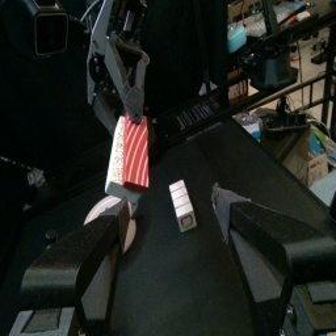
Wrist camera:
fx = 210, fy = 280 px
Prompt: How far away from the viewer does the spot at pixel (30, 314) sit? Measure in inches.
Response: 2.7 in.

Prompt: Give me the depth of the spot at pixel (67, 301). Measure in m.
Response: 0.069 m.

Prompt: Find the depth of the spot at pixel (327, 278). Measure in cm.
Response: 7.2 cm.

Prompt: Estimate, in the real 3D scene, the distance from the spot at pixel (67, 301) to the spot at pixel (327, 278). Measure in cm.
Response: 9.1 cm.

